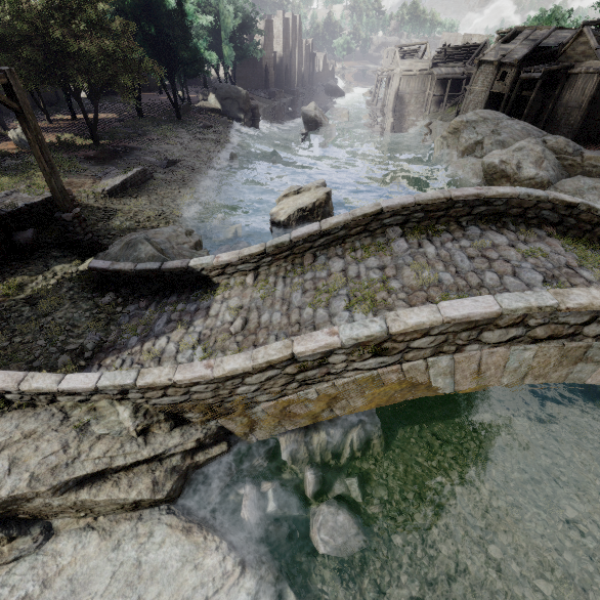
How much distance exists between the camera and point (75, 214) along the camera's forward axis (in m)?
10.3

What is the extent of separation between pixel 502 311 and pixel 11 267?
12355 millimetres

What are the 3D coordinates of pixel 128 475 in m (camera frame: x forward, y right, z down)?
(5.28, -2.81, 2.89)

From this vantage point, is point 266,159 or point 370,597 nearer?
point 370,597

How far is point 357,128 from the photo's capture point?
48.1 m

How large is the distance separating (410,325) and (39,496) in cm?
587

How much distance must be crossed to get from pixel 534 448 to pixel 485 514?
2296 mm

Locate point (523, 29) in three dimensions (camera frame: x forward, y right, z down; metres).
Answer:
(39.71, 26.32, -31.75)

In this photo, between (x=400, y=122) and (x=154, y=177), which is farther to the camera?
(x=400, y=122)

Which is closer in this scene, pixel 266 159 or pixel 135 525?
pixel 135 525

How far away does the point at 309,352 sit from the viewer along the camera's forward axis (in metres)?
4.90

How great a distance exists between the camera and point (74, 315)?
26.1ft

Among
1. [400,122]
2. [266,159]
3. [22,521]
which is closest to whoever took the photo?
[22,521]

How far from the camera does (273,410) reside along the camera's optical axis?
19.3 feet

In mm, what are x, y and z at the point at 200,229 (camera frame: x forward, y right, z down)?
(15228, -4599, -3202)

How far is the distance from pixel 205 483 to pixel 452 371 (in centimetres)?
492

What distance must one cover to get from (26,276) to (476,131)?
3363 centimetres

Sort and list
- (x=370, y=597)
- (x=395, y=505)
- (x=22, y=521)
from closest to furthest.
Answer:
(x=22, y=521)
(x=370, y=597)
(x=395, y=505)

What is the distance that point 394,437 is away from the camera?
799 centimetres

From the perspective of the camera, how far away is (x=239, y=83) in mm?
61187

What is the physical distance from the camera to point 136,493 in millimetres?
5007

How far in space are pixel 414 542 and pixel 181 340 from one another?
627 centimetres

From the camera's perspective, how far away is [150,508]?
17.8ft
